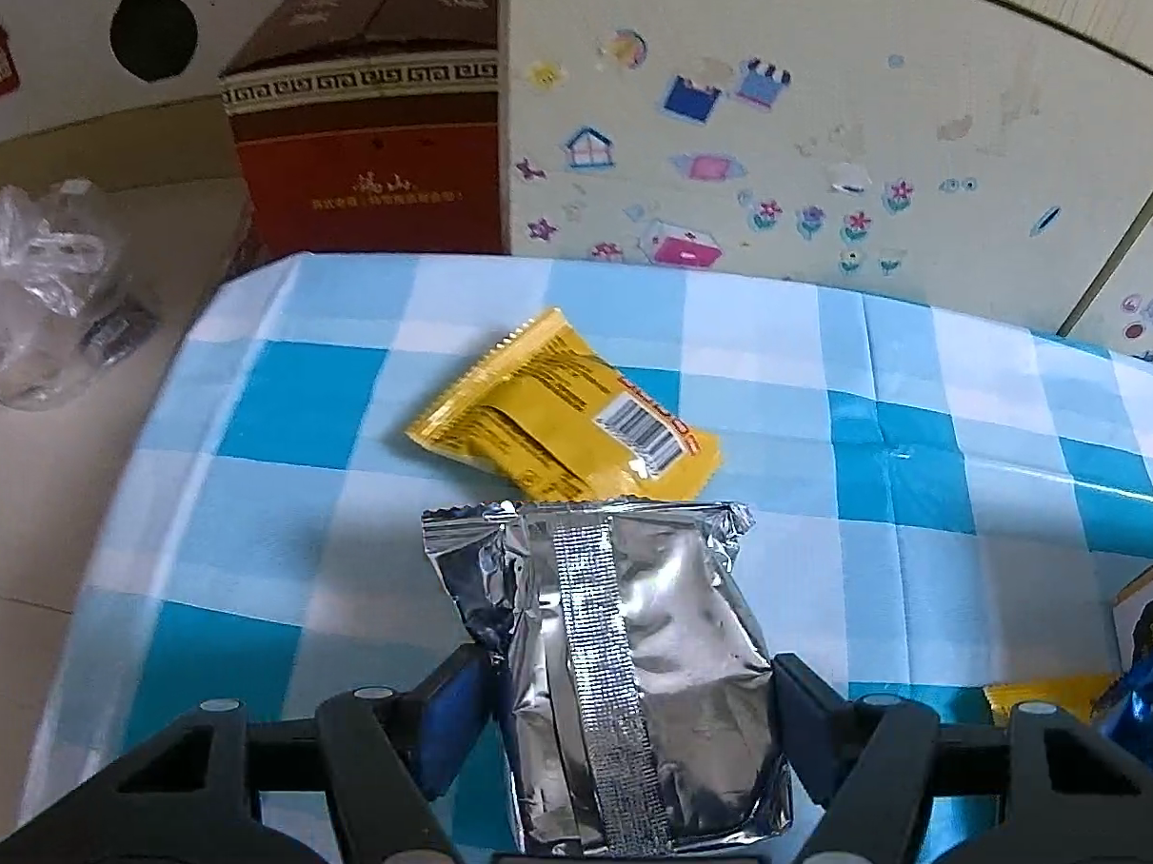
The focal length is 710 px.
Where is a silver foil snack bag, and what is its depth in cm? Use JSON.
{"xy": [621, 634], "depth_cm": 13.4}
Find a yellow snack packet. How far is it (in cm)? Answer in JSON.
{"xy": [542, 415], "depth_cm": 21.2}
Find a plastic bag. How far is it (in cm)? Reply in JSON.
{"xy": [55, 311], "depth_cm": 44.0}
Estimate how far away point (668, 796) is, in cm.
12.2
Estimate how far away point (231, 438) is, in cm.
22.3
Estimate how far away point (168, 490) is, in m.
0.210
